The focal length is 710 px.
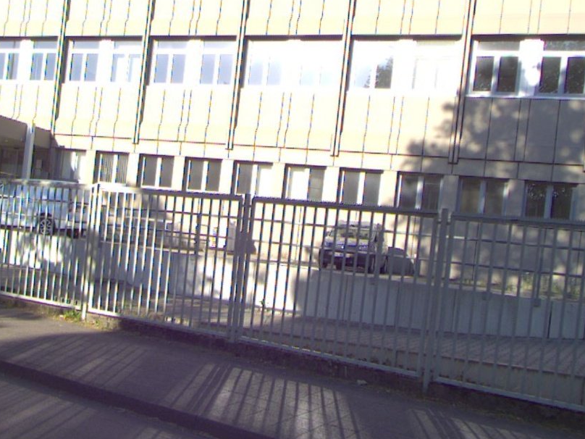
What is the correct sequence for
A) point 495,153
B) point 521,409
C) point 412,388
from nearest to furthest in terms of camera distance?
point 521,409
point 412,388
point 495,153

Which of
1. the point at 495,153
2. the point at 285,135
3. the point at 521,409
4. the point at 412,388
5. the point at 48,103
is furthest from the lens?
the point at 48,103

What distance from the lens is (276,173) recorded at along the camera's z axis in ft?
101

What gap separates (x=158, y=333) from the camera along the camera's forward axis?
956cm

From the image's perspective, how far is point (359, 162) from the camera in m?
29.8

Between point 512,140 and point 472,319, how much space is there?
17.3 metres

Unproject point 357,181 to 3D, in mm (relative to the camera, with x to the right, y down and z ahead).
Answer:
(3005, -1709, 34836)

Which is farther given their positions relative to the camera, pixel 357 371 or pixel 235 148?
pixel 235 148

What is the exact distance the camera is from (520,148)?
2812 cm

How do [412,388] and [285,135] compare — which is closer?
[412,388]

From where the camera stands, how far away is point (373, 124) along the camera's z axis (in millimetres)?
29850

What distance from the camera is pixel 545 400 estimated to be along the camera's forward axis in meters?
7.81

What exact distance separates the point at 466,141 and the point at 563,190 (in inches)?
153

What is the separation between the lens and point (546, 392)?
791 centimetres

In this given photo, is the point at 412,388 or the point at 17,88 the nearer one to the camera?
the point at 412,388

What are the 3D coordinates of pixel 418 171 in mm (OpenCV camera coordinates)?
(4901, -1818, 29150)

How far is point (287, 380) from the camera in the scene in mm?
7962

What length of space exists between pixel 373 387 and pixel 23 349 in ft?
13.1

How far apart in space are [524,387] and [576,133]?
22.3 m

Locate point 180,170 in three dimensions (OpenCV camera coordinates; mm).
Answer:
(-5109, -2128, 32002)

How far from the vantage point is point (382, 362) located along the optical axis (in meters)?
8.24

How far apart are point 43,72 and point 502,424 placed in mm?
32436

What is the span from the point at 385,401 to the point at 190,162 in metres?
25.7
